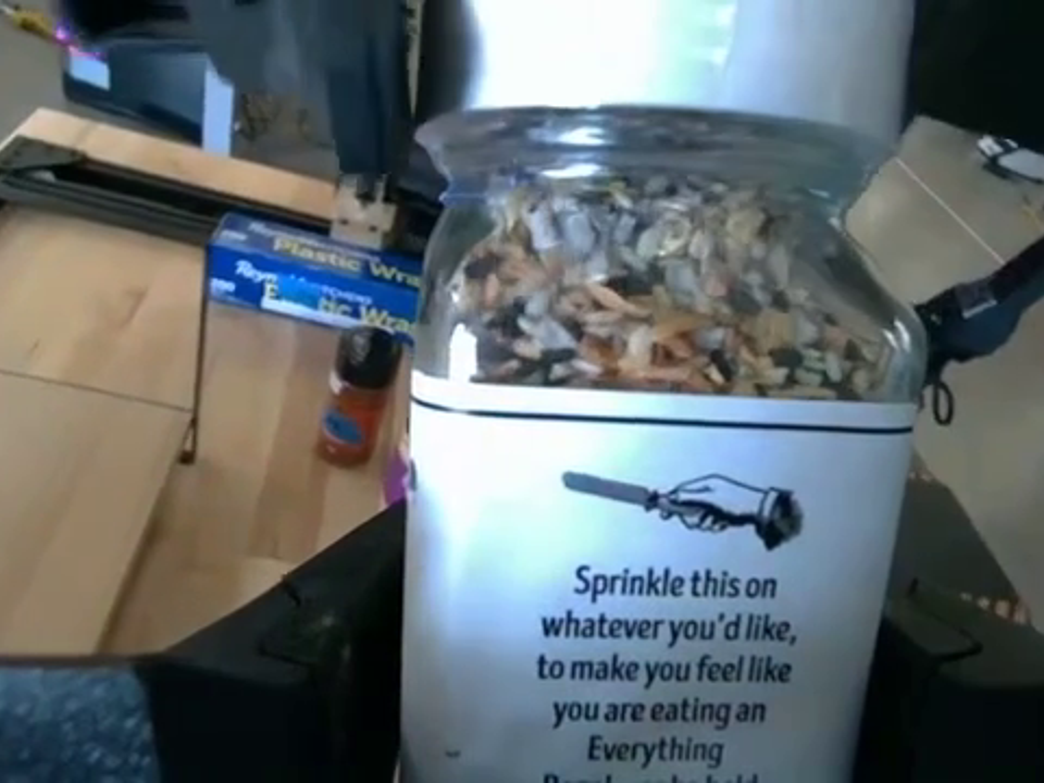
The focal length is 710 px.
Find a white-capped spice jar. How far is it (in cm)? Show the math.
Position in the image: (660, 479)
Endpoints: (410, 441), (910, 457)
Apparent size = √((910 − 410)² + (457 − 441)²) = 500 px
True size ≈ 4.2 cm
Distance = focal length × true size ÷ apparent size = 710 × 4.2 ÷ 500 = 6.0 cm
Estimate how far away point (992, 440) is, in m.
2.620
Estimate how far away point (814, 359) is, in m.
0.055
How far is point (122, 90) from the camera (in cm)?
232.6
